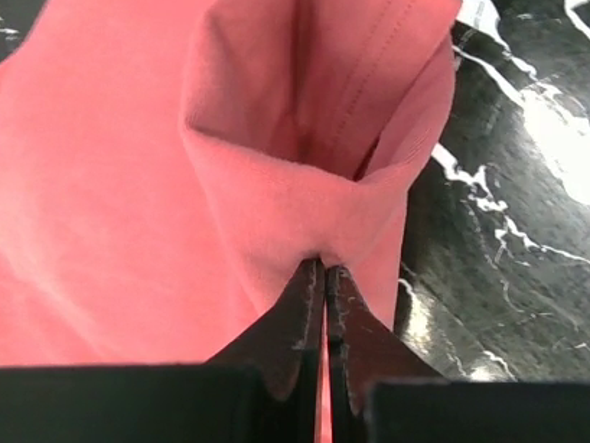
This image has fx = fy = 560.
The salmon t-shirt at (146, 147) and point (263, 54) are 8 cm apart.
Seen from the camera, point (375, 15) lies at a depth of 18 cm.
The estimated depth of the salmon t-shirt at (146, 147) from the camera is 24 cm.
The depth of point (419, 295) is 23 cm.
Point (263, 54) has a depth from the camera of 18 cm.
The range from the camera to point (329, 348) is 9 cm.
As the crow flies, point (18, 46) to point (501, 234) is 24 cm.
